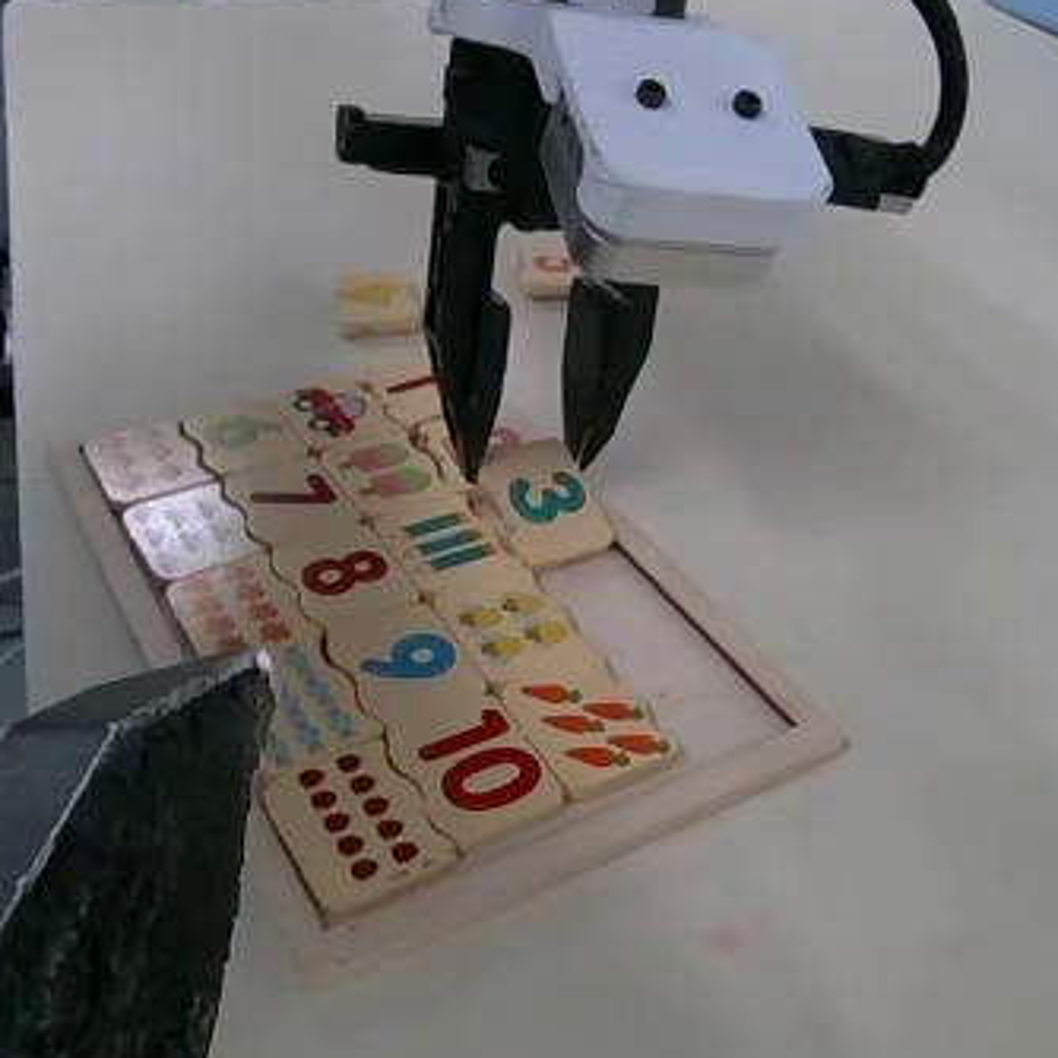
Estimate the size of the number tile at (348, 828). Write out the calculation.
Actual size ≈ 2.8 cm
Opposite edges: (295, 858), (417, 791)
Size in the image = √((417 - 295)² + (858 - 791)²) = 139 px
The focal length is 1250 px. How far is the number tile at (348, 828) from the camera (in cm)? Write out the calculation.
Depth = focal length × actual size / size in the image = 1250 × 2.8 / 139 = 25.2 cm
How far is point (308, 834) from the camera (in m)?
0.247
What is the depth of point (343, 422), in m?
0.365
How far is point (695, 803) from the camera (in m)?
0.263
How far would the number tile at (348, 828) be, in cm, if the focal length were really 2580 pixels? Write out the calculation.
Depth = focal length × actual size / size in the image = 2580 × 2.8 / 139 = 52.0 cm
